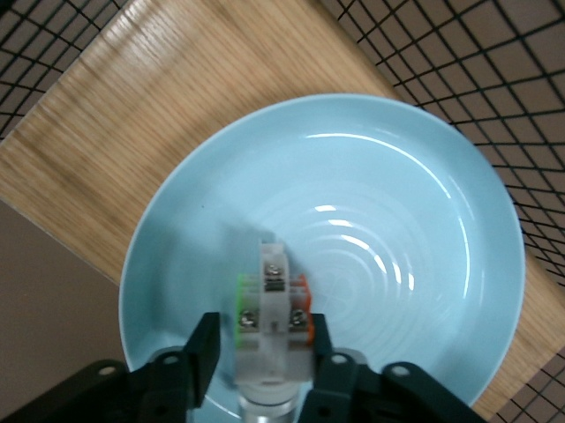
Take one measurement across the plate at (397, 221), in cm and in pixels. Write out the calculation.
Actual span ~ 17.6 cm
Opposite edges: (123, 270), (523, 241)
Span in pixels = sqrt((523 - 123)**2 + (270 - 241)**2) = 401 px
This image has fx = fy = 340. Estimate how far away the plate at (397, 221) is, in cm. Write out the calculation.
Distance from the camera = focal length * actual span / span in pixels = 340 * 17.6 / 401 = 14.9 cm
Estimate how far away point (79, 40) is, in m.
0.135
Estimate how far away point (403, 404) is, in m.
0.100
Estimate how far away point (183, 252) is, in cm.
15.1
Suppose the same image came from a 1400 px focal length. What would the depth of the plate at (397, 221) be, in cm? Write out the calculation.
Distance from the camera = focal length * actual span / span in pixels = 1400 * 17.6 / 401 = 61.4 cm
